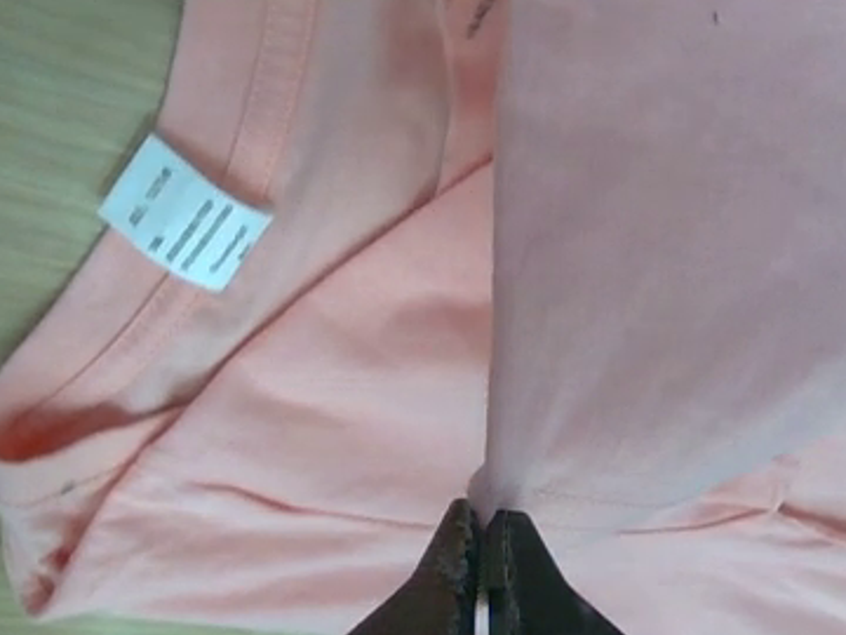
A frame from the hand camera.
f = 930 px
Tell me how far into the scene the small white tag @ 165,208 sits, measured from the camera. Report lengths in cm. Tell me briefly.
The distance from the camera to the small white tag @ 165,208 is 21.4 centimeters.
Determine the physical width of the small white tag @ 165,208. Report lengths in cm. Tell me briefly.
In reality, the small white tag @ 165,208 is 3.2 centimeters wide.
